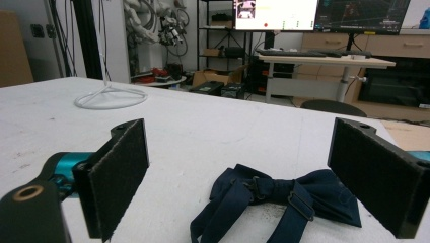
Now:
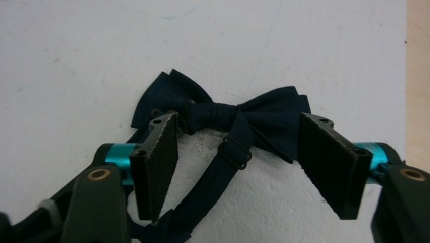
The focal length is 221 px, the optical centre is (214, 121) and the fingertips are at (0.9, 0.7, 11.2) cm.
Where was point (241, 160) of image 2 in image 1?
[308, 212]
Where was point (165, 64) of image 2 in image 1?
[228, 165]
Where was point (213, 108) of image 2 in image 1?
[274, 181]
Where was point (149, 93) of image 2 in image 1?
[220, 179]
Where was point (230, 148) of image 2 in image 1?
[296, 201]
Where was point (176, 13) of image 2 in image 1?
[230, 140]
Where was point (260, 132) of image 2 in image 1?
[317, 196]
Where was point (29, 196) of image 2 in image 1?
out of view
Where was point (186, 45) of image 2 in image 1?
[240, 155]
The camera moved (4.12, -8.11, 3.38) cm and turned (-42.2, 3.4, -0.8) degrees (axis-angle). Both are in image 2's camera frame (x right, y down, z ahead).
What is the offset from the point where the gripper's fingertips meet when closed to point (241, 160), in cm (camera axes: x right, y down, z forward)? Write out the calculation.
In image 1: (308, 212)
Lens distortion: small
Corrected for the turn = (308, 212) rotated by (42.2, -3.4, 0.8) degrees = (291, 42)
Shift in y = 42 − 160 = -118 px
Pixels from centre = 42 − 121 = -79 px
Depth = (focal length × move down − pixels from centre × move ahead) / shift = (221 × (-8.11) − (-79) × 3.38) / (-118) = (-1792.31 − (-267.02)) / (-118) = -1525.29 / (-118) = 12.9 cm
Right of the camera = (x − centre x) × depth / focal length = (241 − 214) × 12.9 / 221 = 1.6 cm
Down from the camera = (y − centre y) × depth / focal length = (160 − 121) × 12.9 / 221 = 2.3 cm
From the fingertips = (right, down, depth) − fingertips = (1.6, 2.3, 12.9) − (0.9, 0.7, 11.2) = (0.7, 1.6, 1.7) cm
If I closed now, would that point be between the fingertips? no
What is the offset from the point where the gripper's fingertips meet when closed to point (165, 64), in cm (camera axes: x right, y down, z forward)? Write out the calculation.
In image 1: (228, 165)
Lens distortion: small
Corrected for the turn = (228, 165) rotated by (42.2, -3.4, 0.8) degrees = (216, -11)
Shift in y = -11 − 64 = -75 px
Pixels from centre = -11 − 121 = -132 px
Depth = (focal length × move down − pixels from centre × move ahead) / shift = (221 × (-8.11) − (-132) × 3.38) / (-75) = (-1792.31 − (-446.16)) / (-75) = -1346.15 / (-75) = 17.9 cm
Right of the camera = (x − centre x) × depth / focal length = (165 − 214) × 17.9 / 221 = -4.0 cm
Down from the camera = (y − centre y) × depth / focal length = (64 − 121) × 17.9 / 221 = -4.6 cm
From the fingertips = (right, down, depth) − fingertips = (-4.0, -4.6, 17.9) − (0.9, 0.7, 11.2) = (-4.9, -5.3, 6.7) cm
If I closed now, would that point be between the fingertips? no
